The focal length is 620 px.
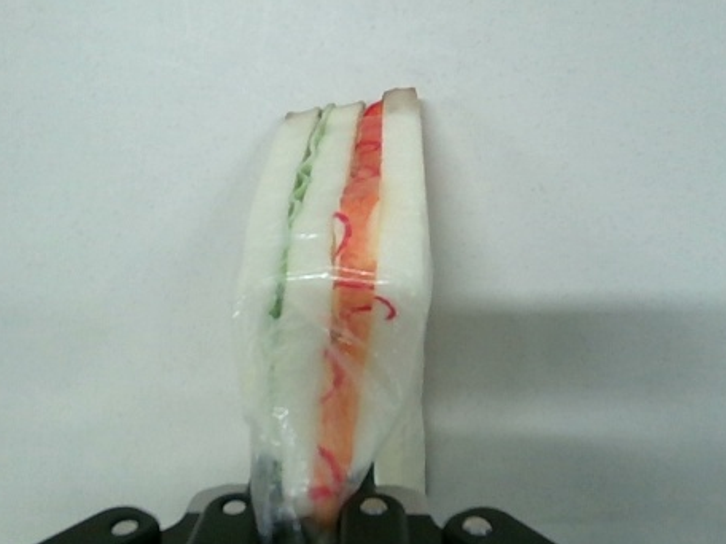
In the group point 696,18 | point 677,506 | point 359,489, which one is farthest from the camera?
point 677,506

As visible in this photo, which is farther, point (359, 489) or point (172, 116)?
point (172, 116)

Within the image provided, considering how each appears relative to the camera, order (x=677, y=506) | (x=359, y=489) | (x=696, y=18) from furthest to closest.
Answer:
(x=677, y=506), (x=696, y=18), (x=359, y=489)

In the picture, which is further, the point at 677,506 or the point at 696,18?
the point at 677,506

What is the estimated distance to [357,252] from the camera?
0.144 metres

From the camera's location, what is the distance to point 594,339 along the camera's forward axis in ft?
0.707

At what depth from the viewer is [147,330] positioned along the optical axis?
229 mm

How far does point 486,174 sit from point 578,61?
0.158 ft

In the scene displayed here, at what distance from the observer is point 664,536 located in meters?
0.222

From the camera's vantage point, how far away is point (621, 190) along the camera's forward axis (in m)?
0.208

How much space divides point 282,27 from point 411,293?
0.396ft

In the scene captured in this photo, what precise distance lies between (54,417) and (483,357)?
163 millimetres

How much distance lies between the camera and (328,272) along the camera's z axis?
0.139 meters

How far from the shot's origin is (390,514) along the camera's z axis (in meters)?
0.116

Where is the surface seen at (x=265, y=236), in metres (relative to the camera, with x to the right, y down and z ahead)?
(-0.024, -0.009, 0.154)

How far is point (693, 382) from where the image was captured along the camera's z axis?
21.5cm

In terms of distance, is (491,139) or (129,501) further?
(129,501)

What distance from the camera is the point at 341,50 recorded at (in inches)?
8.30

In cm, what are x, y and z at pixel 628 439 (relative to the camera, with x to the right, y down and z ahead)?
(9.4, 6.0, 21.9)

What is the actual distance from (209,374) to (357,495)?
4.73 inches

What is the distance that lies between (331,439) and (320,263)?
39 mm

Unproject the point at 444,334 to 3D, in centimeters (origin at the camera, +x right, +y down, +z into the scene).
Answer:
(2.9, 2.2, 21.9)

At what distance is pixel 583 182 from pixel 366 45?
0.088m
